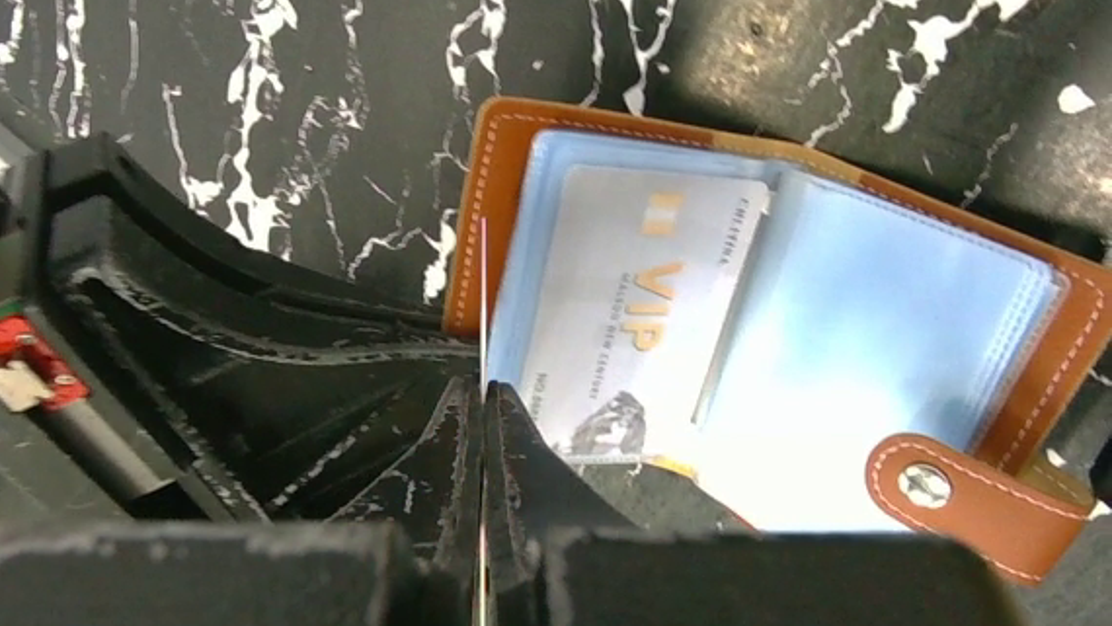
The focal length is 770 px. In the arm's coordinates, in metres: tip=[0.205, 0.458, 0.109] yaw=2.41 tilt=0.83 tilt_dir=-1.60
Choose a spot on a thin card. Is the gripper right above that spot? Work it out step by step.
Thin card: pixel (650, 248)
Going straight down, the gripper lands at: (626, 326)
Gap right in the picture ≈ 0.005 m
Gap up in the picture ≈ 0.021 m
Picture right, in the arm's axes = (cos(yaw), sin(yaw)) = (cos(2.41), sin(2.41)) = (-0.744, 0.668)
Picture up, in the arm's axes = (-sin(yaw), cos(yaw)) = (-0.668, -0.744)
Move = gap right × picture right + gap up × picture up = 0.005 × (-0.744, 0.668) + 0.021 × (-0.668, -0.744) = (-0.018, -0.012) m
Target = tip + move = (0.205, 0.458) + (-0.018, -0.012) = (0.187, 0.446) m
Length of the move = √((-0.018)² + (-0.012)²) = 0.022 m
Lined up (within 0.02 m)? 0.022 ≥ 0.02, so no
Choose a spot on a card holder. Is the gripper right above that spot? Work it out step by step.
Card holder: pixel (1027, 353)
Going straight down, the gripper lands at: (626, 326)
Gap right in the picture ≈ 0.085 m
Gap up in the picture ≈ 0.008 m, after correcting for the viewing angle (in raw pixels, the point is below the landing spot)
Picture right, in the arm's axes = (cos(yaw), sin(yaw)) = (cos(2.41), sin(2.41)) = (-0.744, 0.668)
Picture up, in the arm's axes = (-sin(yaw), cos(yaw)) = (-0.668, -0.744)
Move = gap right × picture right + gap up × picture up = 0.085 × (-0.744, 0.668) + 0.008 × (-0.668, -0.744) = (-0.069, 0.051) m
Target = tip + move = (0.205, 0.458) + (-0.069, 0.051) = (0.136, 0.509) m
Length of the move = √((-0.069)² + 0.051²) = 0.086 m
Lined up (within 0.02 m)? 0.086 ≥ 0.02, so no
